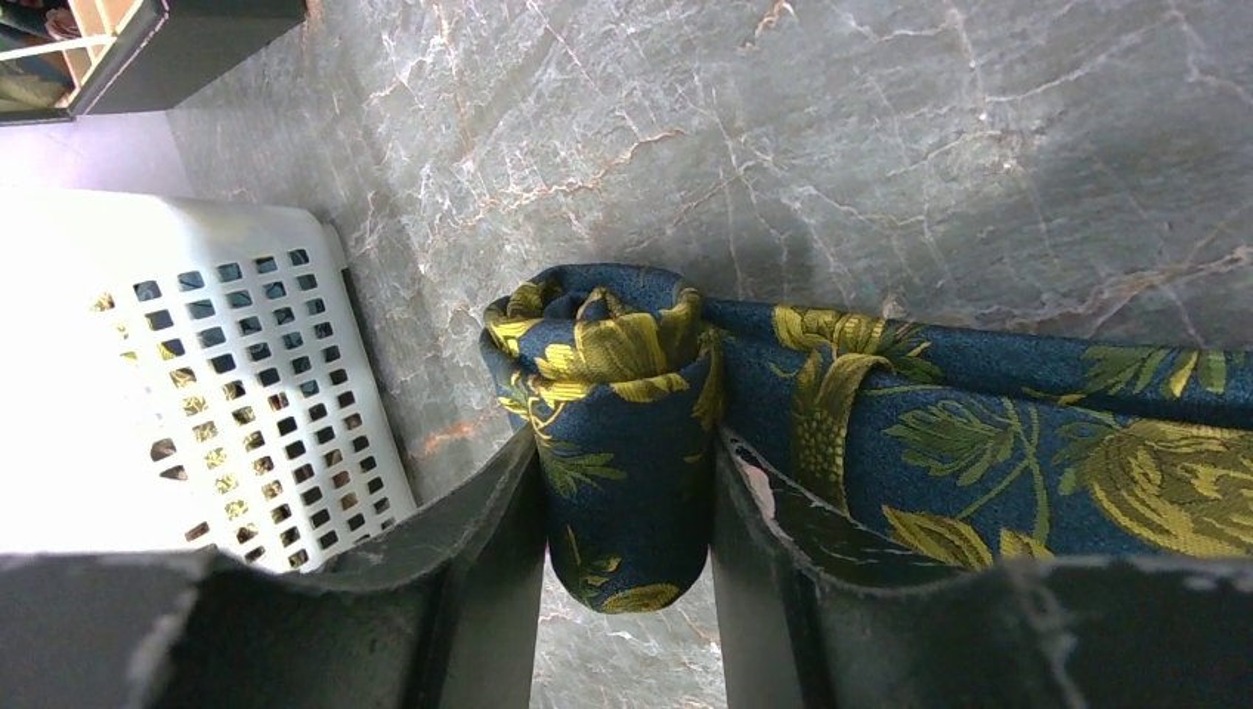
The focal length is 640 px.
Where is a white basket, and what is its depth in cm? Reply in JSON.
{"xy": [201, 281], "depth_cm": 22.6}
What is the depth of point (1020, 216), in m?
0.097
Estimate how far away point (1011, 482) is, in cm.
9.7
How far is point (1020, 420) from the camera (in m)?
0.095
